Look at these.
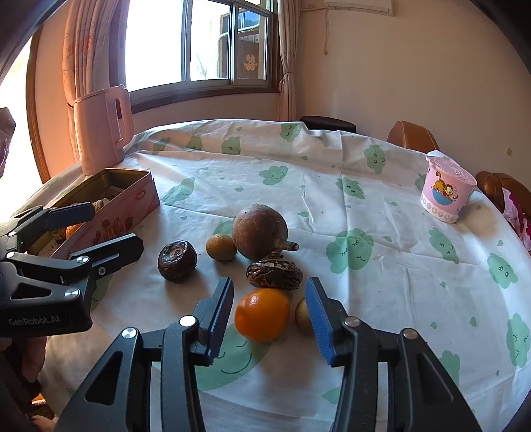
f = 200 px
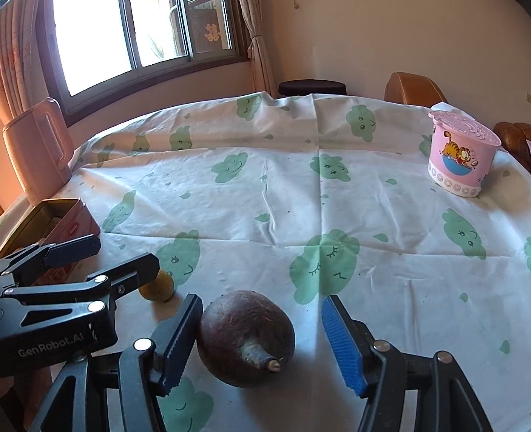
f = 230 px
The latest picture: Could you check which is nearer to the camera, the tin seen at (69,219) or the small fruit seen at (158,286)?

small fruit

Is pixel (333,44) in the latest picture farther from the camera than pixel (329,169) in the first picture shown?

yes

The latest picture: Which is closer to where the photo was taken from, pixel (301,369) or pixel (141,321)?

pixel (301,369)

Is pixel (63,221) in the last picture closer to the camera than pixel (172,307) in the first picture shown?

no

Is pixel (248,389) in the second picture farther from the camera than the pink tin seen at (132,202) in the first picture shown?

no

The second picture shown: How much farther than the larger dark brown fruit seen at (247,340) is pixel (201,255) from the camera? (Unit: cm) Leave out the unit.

9.6

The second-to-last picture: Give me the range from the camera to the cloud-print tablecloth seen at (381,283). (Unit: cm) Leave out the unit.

15.8

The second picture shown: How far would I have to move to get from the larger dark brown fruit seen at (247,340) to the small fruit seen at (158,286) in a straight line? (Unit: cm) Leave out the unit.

8.6

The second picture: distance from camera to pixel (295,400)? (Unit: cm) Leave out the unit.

9.1

